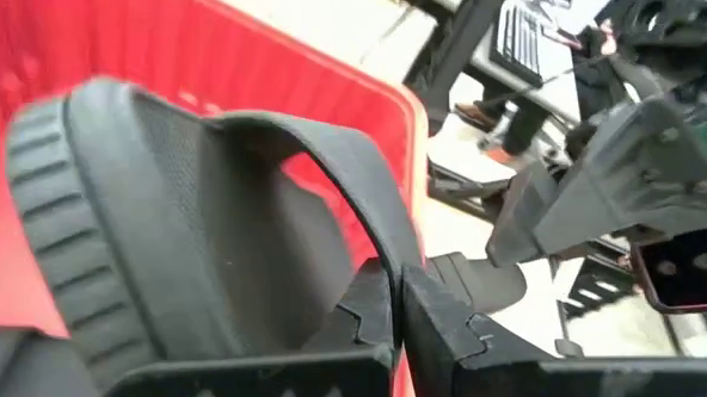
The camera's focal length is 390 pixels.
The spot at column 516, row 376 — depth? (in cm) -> 4 cm
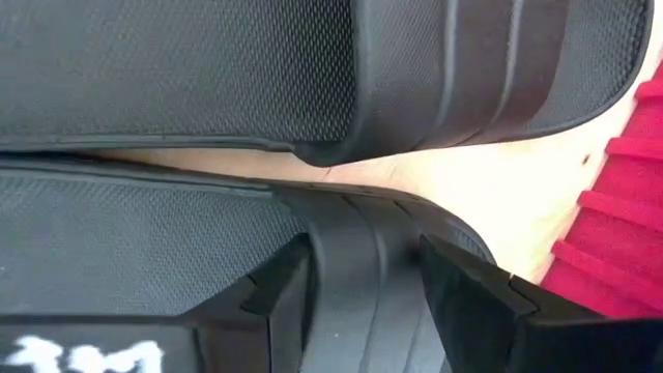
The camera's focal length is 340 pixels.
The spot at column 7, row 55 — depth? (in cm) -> 8 cm
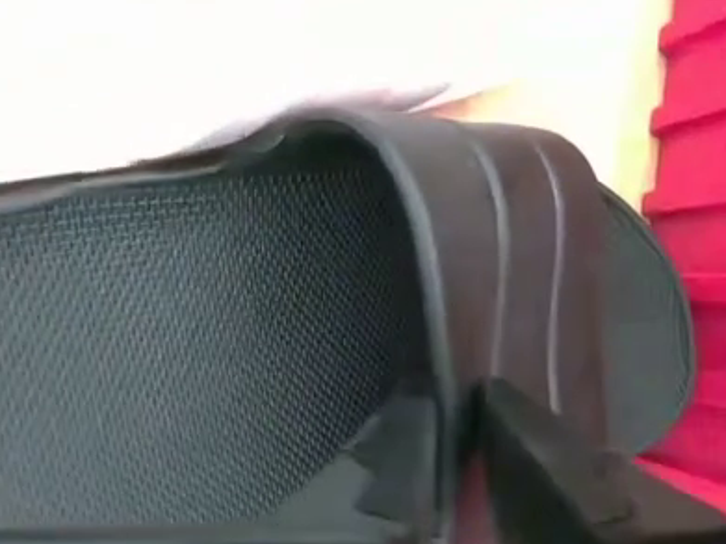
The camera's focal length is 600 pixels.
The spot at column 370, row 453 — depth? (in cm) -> 7 cm
